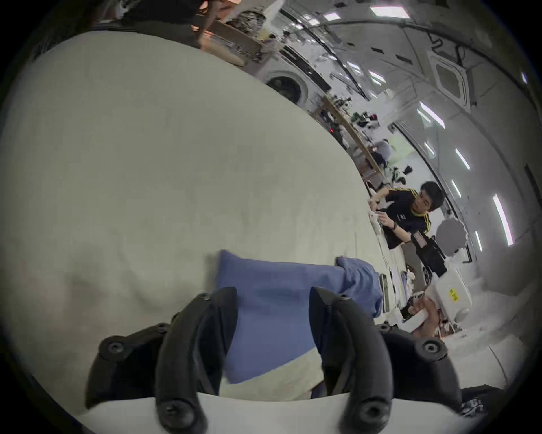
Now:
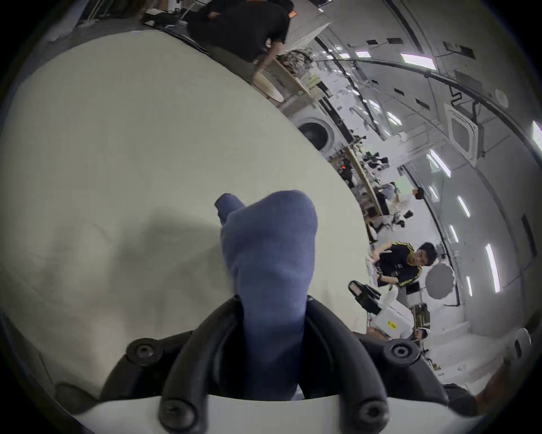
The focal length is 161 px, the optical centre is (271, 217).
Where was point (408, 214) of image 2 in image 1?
[407, 170]
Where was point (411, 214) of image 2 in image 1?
[410, 169]
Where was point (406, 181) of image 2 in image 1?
[400, 138]
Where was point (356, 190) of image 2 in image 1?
[350, 152]
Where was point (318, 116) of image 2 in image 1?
[285, 69]
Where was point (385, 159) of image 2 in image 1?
[374, 116]
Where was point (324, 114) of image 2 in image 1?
[290, 64]
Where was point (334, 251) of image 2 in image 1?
[313, 196]
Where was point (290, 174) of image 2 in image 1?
[218, 98]
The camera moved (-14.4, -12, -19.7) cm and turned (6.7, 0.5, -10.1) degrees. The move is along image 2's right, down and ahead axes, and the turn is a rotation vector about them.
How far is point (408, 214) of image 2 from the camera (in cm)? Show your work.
Same point in image 1: (407, 170)
Lens distortion: too large to triangulate
Estimated depth: about 328.6 cm
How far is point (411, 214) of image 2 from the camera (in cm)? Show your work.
Same point in image 1: (410, 169)
Lens distortion: too large to triangulate
Estimated depth: about 322.4 cm
